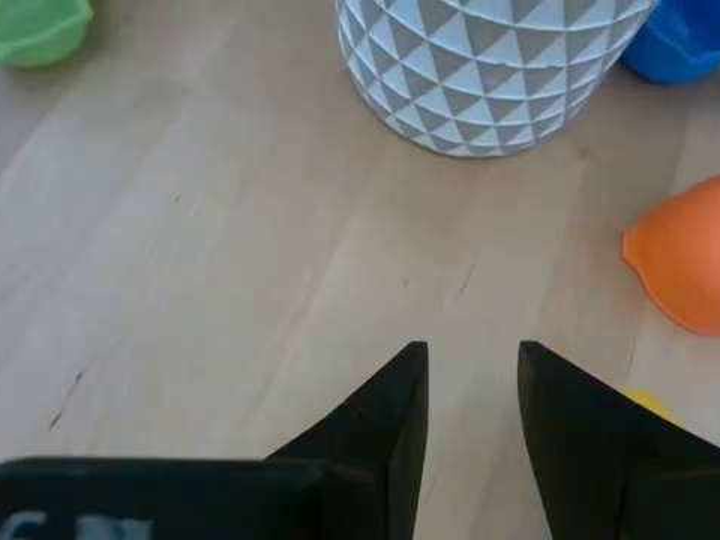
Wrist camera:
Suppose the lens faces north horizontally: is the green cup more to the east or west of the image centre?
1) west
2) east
1
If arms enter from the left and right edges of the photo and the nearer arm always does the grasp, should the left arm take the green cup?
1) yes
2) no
1
